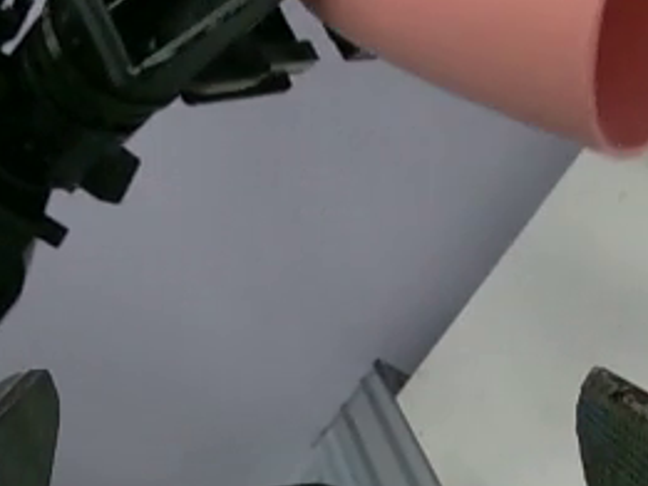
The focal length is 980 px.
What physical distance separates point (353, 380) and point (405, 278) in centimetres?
9.9

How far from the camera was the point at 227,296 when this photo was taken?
30.17 inches

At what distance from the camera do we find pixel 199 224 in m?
0.740

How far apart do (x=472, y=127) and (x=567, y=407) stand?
0.810ft

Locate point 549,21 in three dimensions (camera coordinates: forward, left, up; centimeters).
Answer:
(20.9, -4.8, 4.7)

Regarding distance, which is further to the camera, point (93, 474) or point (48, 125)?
point (93, 474)

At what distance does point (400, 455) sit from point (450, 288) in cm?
15.3

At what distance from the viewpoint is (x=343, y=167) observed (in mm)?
745

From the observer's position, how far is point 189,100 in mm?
303

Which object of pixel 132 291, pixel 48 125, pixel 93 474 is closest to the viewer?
pixel 48 125

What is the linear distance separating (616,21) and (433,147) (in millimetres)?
491

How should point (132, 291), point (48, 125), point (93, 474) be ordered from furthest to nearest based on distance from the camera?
1. point (93, 474)
2. point (132, 291)
3. point (48, 125)

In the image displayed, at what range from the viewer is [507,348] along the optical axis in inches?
26.97

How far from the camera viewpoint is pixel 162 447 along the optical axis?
2.638ft

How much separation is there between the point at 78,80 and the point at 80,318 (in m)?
0.442

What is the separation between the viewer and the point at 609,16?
0.865 ft

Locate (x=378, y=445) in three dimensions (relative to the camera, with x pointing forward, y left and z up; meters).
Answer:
(0.750, -0.042, -0.156)

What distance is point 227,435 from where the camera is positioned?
812 mm

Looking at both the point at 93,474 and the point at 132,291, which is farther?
the point at 93,474

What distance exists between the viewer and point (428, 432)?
0.714 meters

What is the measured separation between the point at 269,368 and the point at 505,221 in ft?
0.736

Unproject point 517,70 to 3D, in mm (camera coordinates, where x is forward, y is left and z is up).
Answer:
(222, -44, 39)
